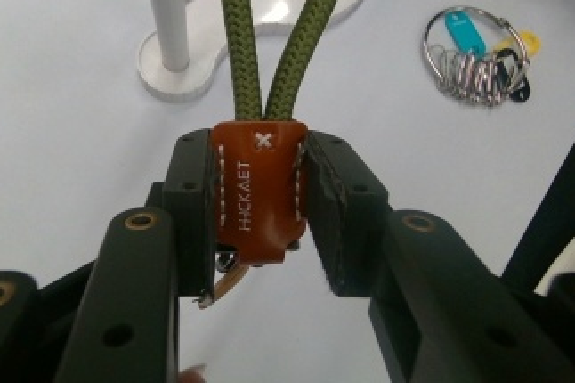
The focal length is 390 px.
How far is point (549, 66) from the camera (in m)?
0.33
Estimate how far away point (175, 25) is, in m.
0.23
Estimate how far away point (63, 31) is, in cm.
29.7
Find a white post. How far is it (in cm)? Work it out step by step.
Location: (175, 41)
Edge pixels: (154, 14), (186, 11)
Size in the image = √((186 − 154)² + (14 − 11)²) = 32 px
Physical size ≈ 1.9 cm
Distance from the camera = focal length × physical size / size in the image = 390 × 1.9 / 32 = 23.2 cm
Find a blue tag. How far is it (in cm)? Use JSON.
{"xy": [461, 29], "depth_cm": 32.7}
